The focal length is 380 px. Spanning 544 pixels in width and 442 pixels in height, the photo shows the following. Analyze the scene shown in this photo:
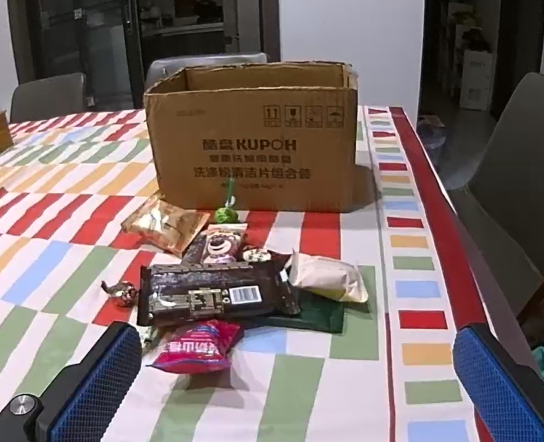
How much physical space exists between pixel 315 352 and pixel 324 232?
162mm

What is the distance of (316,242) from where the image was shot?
0.398 metres

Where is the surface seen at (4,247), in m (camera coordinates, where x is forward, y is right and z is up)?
(0.415, -0.359, -0.038)

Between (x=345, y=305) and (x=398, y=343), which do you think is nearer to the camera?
(x=398, y=343)

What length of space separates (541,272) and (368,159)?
467 millimetres

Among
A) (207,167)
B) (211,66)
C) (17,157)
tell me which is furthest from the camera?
(17,157)

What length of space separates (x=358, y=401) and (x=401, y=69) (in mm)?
1506

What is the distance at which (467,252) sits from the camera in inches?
14.16

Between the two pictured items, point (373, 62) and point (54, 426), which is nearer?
point (54, 426)

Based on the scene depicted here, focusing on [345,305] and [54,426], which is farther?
[345,305]

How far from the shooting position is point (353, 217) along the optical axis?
1.416 feet

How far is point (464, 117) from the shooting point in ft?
10.076

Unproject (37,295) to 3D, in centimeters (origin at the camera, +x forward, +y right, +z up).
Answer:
(34.1, -24.9, -7.9)

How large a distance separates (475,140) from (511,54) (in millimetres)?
1047

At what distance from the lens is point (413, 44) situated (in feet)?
4.501

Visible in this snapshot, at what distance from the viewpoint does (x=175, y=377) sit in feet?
0.861

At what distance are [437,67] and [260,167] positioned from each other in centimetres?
408.3

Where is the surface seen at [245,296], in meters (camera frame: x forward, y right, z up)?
(0.295, -0.021, -0.059)

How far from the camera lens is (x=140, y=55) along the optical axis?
1.714 meters

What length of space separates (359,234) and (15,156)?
774 millimetres

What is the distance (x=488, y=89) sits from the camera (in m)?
3.096

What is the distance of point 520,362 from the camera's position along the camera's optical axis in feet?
0.772

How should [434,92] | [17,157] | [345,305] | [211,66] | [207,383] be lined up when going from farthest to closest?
[434,92] > [17,157] > [211,66] > [345,305] > [207,383]
